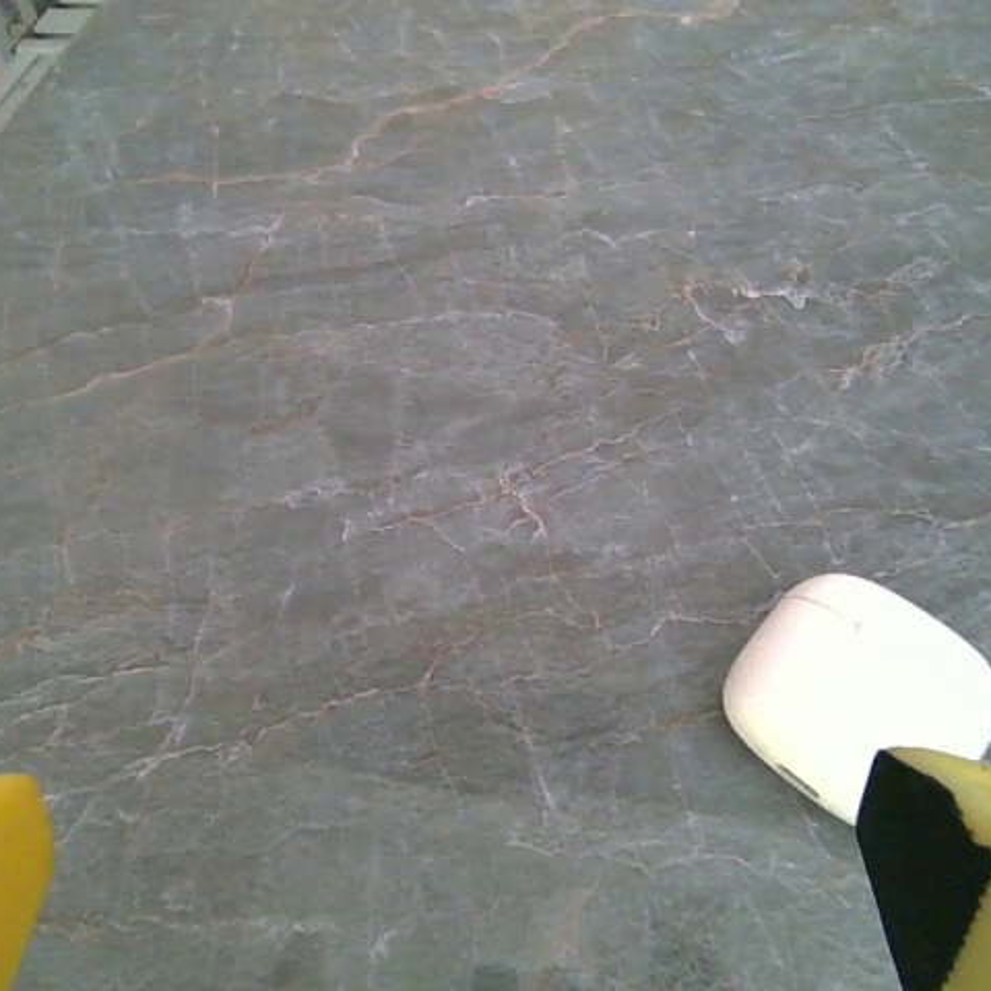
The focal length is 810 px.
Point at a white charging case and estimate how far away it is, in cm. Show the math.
Pixel: (859, 682)
Endpoints: (797, 787), (929, 615)
Apparent size = √((929 − 797)² + (787 − 615)²) = 217 px
Actual size ≈ 4.5 cm
Distance from the camera = focal length × actual size / apparent size = 810 × 4.5 / 217 = 16.8 cm
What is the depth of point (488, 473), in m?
0.213
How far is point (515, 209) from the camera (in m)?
0.273
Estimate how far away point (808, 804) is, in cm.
16.3
